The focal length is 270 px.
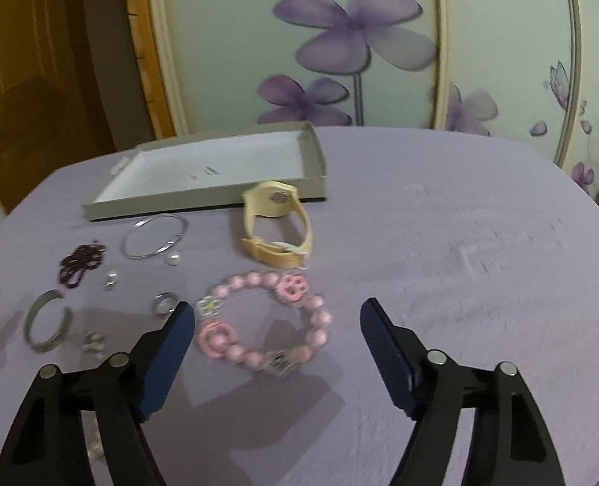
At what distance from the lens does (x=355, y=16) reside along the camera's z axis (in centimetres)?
54.0

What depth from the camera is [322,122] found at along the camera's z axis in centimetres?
76.7

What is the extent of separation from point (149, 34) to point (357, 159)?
2.349 feet

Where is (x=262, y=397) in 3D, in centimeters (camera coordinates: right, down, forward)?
(-1.9, 8.8, 13.5)

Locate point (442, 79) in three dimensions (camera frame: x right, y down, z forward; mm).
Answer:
(449, -490, 637)

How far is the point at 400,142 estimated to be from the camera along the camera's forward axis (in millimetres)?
394

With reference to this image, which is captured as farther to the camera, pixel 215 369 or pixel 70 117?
pixel 70 117

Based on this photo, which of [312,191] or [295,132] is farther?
[295,132]

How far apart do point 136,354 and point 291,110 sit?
796mm

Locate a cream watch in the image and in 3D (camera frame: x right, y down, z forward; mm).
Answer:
(277,229), at (-20, -12, 246)

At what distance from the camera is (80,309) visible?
175 millimetres

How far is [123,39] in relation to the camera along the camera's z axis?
150.1 cm

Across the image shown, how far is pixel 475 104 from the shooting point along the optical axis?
71.8cm

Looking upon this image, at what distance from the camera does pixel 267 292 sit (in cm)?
19.3

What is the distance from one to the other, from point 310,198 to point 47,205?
463 millimetres

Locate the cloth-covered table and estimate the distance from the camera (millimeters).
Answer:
[477, 255], 207 millimeters

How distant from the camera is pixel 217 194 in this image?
260 millimetres

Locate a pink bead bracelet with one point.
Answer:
[263, 321]

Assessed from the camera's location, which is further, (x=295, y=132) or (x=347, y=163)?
(x=295, y=132)

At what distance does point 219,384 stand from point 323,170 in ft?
0.729
